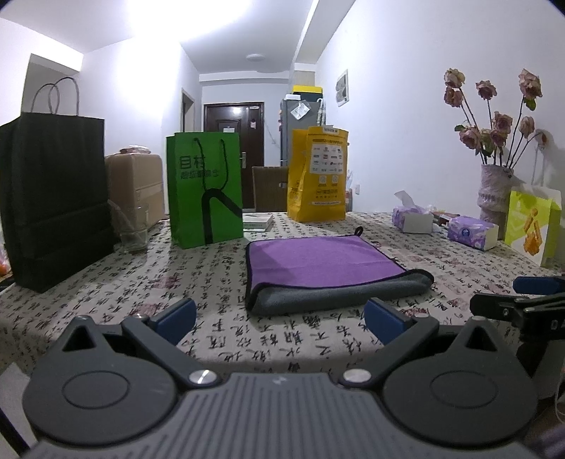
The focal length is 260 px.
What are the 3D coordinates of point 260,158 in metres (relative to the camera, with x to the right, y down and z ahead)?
(-0.389, -1.437, 4.710)

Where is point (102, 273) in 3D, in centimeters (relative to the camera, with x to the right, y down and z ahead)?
(-34.7, 7.3, 42.2)

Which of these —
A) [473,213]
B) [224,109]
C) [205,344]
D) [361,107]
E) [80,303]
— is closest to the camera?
[205,344]

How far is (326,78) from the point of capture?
9.550 feet

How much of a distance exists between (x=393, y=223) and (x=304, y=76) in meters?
3.611

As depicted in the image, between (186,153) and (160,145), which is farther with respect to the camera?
(160,145)

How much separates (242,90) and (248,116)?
0.546 meters

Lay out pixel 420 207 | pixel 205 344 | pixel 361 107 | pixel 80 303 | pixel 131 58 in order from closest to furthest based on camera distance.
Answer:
pixel 205 344 < pixel 80 303 < pixel 420 207 < pixel 361 107 < pixel 131 58

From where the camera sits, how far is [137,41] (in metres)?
2.257

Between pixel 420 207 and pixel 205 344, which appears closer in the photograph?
pixel 205 344

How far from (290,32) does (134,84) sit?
2.080 metres

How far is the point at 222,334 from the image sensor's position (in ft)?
0.928

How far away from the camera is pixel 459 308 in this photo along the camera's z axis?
31.1 cm

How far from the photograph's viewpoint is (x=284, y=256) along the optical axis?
524mm

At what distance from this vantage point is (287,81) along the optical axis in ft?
14.176

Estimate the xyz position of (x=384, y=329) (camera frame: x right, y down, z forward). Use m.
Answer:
(0.050, 0.045, 0.114)

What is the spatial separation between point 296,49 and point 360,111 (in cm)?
211.4

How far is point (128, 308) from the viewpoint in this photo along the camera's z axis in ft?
1.050

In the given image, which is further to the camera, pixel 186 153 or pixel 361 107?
pixel 361 107

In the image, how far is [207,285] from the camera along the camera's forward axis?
406 mm

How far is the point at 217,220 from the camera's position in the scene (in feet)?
2.034

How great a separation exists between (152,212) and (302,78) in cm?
373.3

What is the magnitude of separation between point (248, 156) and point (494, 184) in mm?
4464
